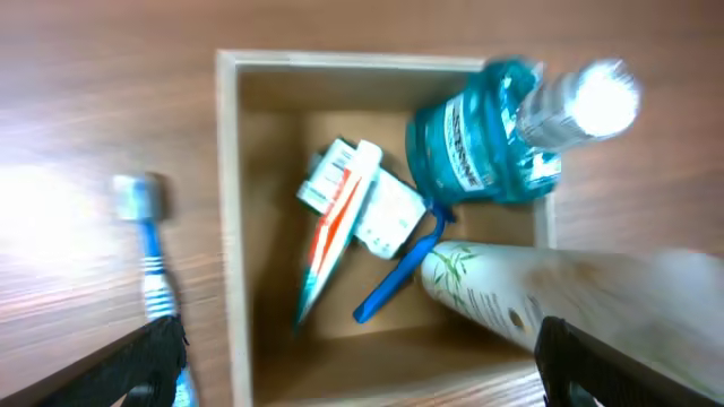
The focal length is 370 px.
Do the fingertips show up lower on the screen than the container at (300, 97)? Yes.
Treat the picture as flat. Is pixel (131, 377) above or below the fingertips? In the picture, pixel (131, 377) is below the fingertips.
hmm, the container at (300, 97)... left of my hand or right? The answer is left.
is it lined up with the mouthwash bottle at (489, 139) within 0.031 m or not No
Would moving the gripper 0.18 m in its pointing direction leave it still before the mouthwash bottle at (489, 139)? No
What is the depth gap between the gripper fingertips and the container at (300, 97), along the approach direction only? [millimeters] 187 mm from the fingertips.
